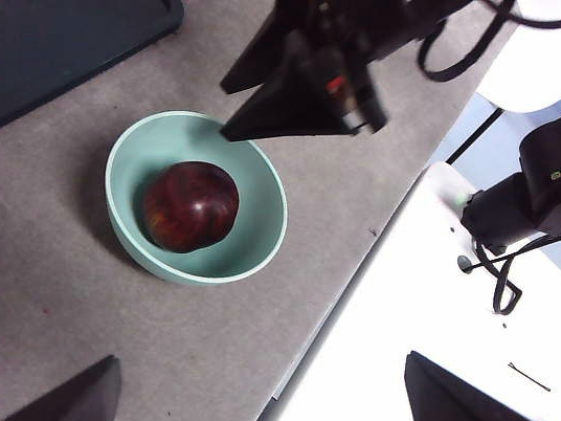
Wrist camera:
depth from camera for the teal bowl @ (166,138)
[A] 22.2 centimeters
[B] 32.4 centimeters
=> B
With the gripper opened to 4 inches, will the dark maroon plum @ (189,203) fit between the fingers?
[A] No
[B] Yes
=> B
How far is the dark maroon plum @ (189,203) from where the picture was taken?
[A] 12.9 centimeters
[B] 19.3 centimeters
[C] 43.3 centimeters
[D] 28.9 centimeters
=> D
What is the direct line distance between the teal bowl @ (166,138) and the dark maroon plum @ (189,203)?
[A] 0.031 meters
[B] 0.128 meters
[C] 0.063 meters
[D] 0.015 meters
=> C
